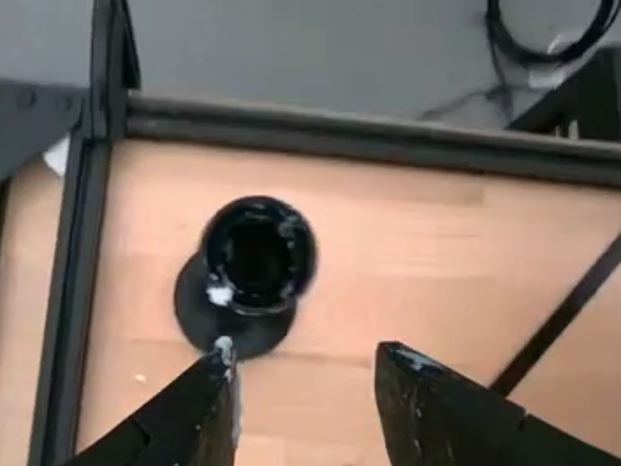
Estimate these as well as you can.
Of point (189, 85) and point (132, 310), the camera is closer to point (132, 310).
In this image, the depth of point (18, 146) is roughly 11 in.
Between point (299, 53) and point (335, 196), the one closer to the camera is point (335, 196).
The Euclidean distance from point (132, 310) to point (122, 145) measures 4 in.
